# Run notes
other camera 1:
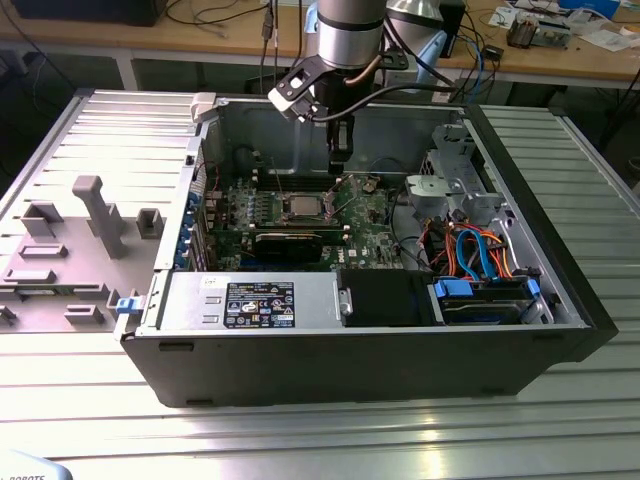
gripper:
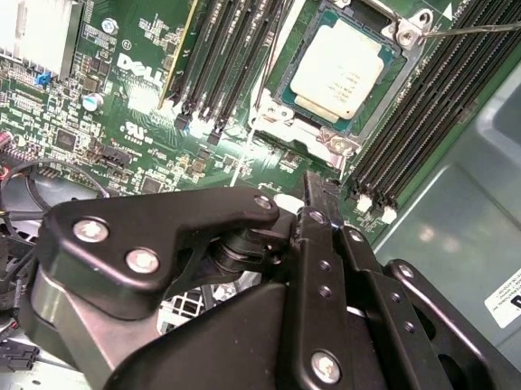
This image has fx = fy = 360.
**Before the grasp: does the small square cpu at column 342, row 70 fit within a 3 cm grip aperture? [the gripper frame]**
No.

